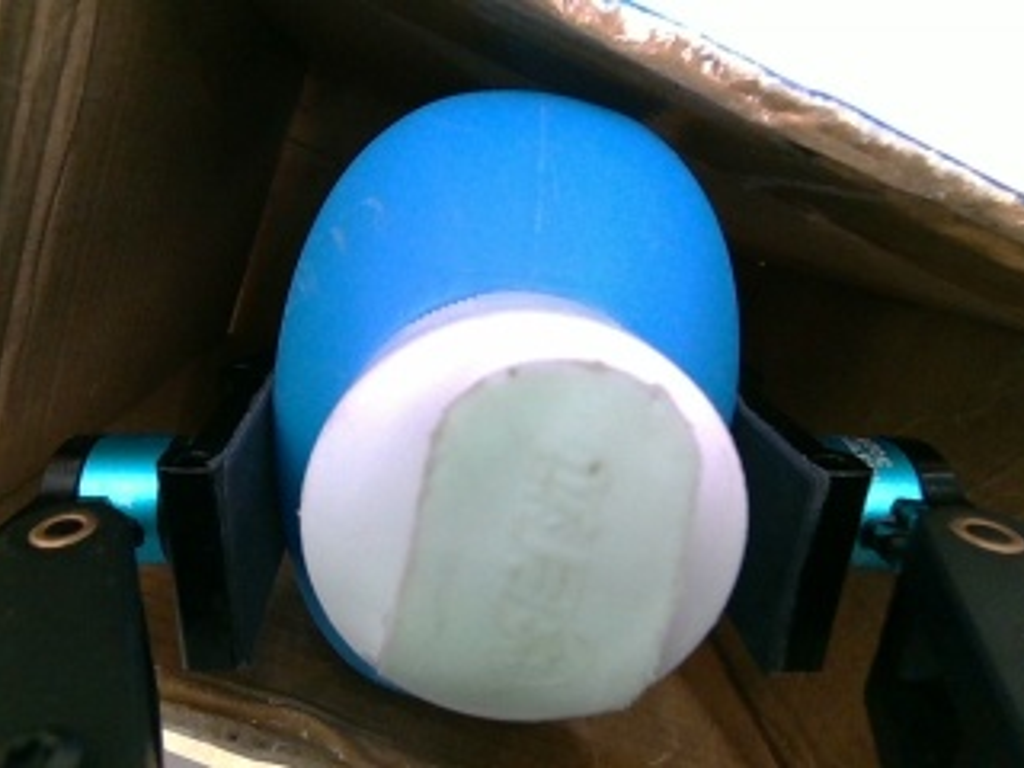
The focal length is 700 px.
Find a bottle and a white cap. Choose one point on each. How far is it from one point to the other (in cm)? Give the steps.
Bottle: pixel (507, 379), depth: about 5.8 cm
White cap: pixel (526, 488), depth: about 6.0 cm
Offset in the image plane: about 0.9 cm
Depth offset = 6.0 - 5.8 = 0.2 cm
Distance = sqrt(offset in the image plane^2 + depth offset^2) = sqrt(0.9^2 + 0.2^2) = 0.9 cm
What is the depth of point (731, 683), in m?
0.152
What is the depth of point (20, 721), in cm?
4.9
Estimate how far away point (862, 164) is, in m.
0.068
